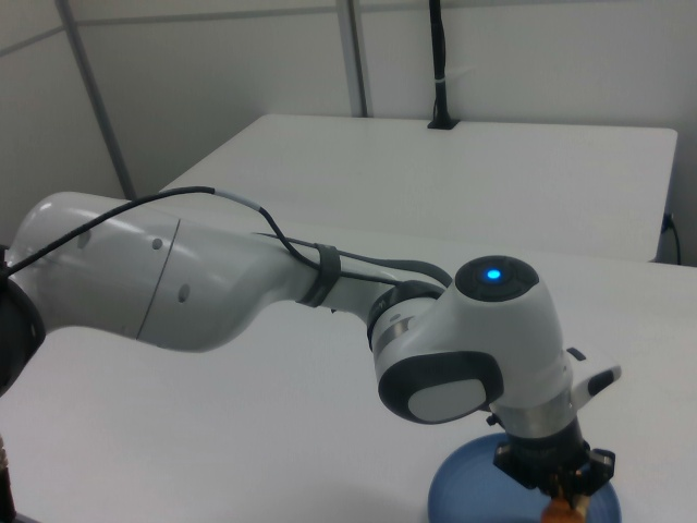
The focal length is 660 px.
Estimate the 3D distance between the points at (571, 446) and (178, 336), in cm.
40.6
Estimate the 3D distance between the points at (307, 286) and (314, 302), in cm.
2.5
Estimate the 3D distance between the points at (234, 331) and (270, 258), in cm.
7.4
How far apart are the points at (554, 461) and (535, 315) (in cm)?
19.6
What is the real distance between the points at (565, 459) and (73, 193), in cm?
52.8
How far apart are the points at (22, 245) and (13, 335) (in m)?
0.07
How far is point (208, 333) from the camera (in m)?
0.53
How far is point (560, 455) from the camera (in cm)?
66.4
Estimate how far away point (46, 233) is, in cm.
49.5
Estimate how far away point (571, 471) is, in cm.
70.7
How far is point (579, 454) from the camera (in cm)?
68.5
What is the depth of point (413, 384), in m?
0.58
